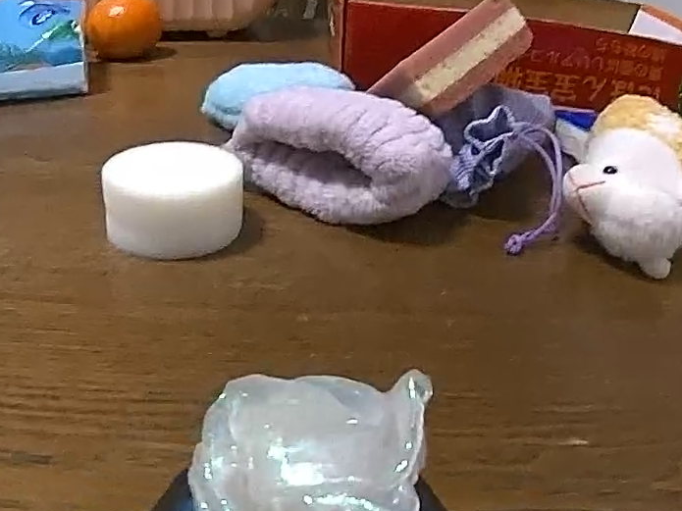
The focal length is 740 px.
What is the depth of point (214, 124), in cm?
43.6
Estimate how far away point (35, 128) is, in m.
0.43
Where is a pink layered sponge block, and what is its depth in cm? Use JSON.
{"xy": [454, 51], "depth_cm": 32.8}
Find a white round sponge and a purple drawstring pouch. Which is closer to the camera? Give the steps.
White round sponge: pixel (172, 198), depth ≈ 28.4 cm
Purple drawstring pouch: pixel (494, 139), depth ≈ 32.3 cm
Depths: 28.4 < 32.3
Closer to the camera: white round sponge
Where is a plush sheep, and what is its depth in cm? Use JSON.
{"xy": [660, 188], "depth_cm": 29.0}
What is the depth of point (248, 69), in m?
0.42
